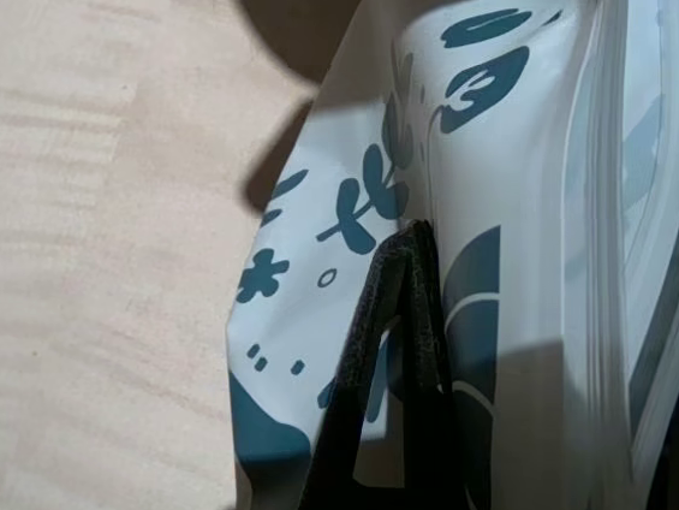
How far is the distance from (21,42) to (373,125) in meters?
0.165

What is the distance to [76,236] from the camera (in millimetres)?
240

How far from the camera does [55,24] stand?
265 mm

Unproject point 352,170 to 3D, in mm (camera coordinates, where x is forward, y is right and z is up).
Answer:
(144, 3, 15)

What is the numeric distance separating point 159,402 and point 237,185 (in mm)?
72

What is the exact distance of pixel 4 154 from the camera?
0.247m

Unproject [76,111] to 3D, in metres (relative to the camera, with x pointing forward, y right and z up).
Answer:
(0.254, -0.084, 0.046)

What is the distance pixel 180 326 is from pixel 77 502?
0.184 ft

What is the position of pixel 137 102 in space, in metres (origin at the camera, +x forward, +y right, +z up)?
(0.258, -0.065, 0.049)

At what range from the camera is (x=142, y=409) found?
8.85 inches

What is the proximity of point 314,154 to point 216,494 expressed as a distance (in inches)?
4.49

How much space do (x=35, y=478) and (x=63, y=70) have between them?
0.423ft

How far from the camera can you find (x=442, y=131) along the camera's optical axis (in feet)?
0.358

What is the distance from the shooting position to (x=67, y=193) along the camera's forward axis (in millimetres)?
245

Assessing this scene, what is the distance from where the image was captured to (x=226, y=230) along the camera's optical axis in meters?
0.246

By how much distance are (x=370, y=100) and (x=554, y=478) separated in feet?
0.293

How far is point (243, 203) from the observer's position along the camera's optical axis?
25.0 centimetres

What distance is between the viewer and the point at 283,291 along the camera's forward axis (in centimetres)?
13.7
